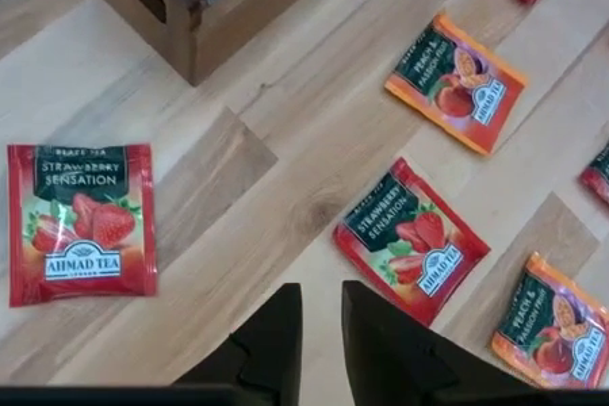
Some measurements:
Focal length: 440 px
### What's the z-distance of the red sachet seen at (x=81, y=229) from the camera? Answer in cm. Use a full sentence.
The range from the camera to the red sachet seen at (x=81, y=229) is 20.6 centimeters.

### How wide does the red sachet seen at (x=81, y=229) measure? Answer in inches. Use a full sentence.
The estimated width of the red sachet seen at (x=81, y=229) is 2.5 inches.

